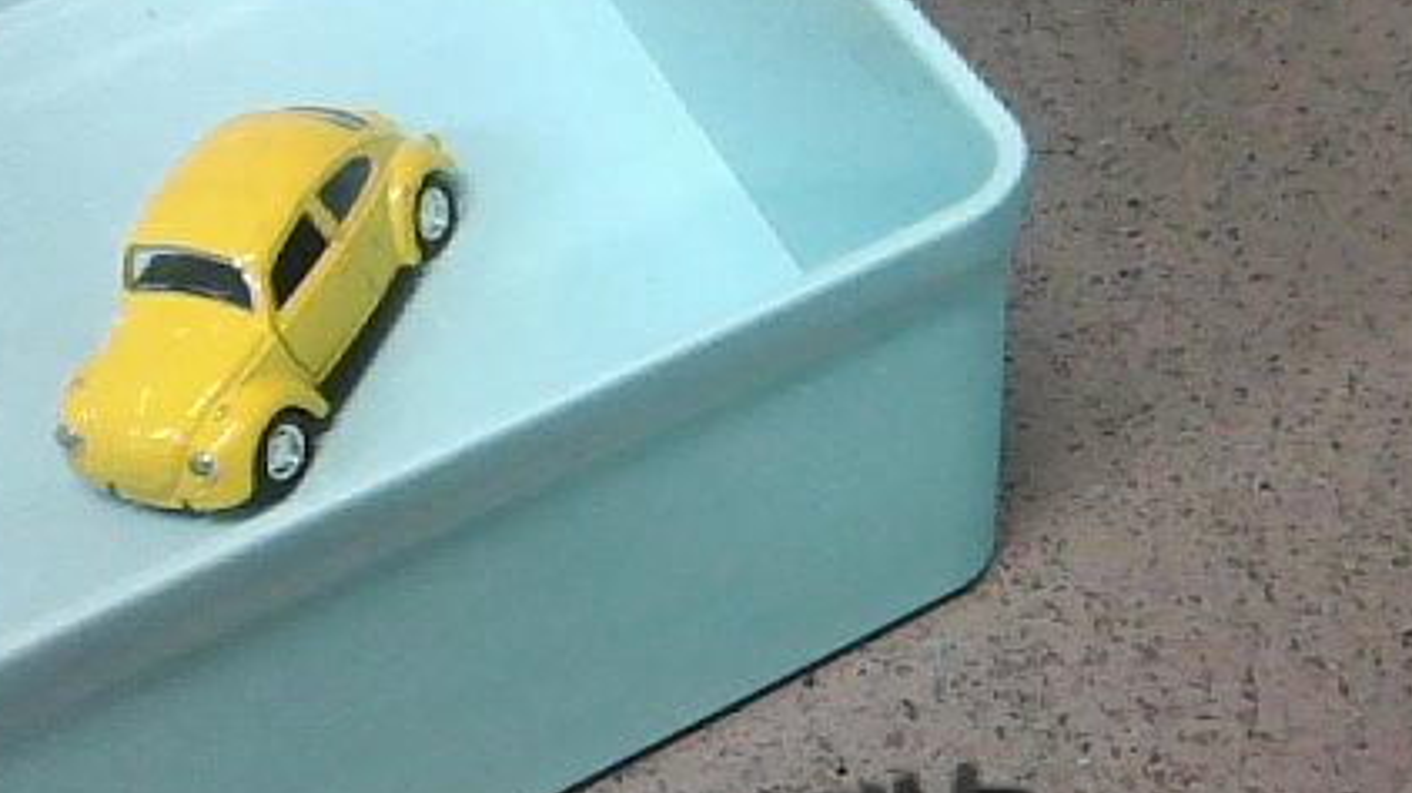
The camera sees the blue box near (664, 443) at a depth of 9.0 inches.
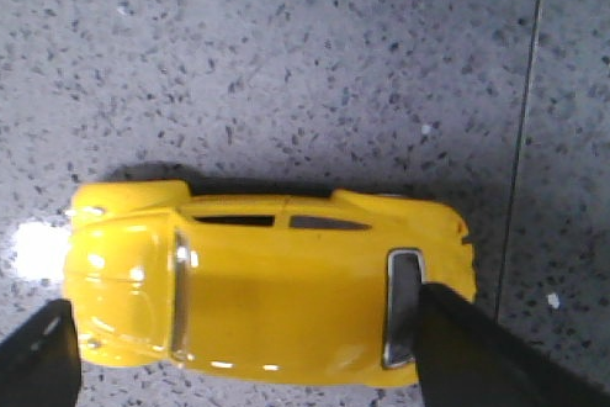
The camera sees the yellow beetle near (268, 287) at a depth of 5.2 inches.
